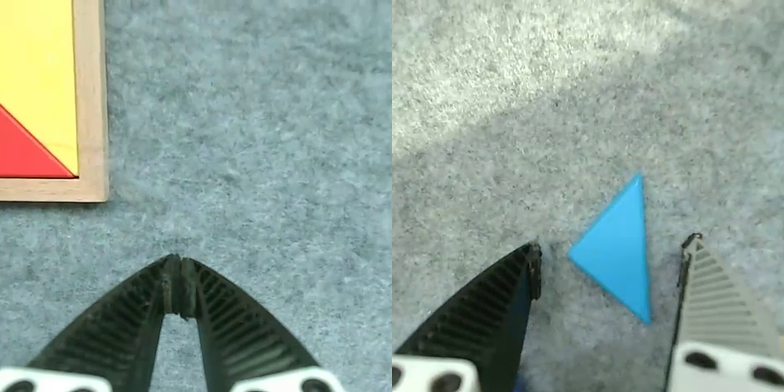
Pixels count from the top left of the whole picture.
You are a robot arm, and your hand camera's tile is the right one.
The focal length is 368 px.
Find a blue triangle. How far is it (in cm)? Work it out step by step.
Position in the image: (617, 249)
Endpoints: (568, 253), (646, 248)
Span in pixels = sqrt((646 - 568)^2 + (253 - 248)^2) = 78 px
Real span ≈ 2.4 cm
Depth = focal length * real span / span in pixels = 368 * 2.4 / 78 = 11.3 cm
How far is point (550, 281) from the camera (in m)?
0.13
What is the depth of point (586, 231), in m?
0.12
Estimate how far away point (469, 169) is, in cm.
12.7
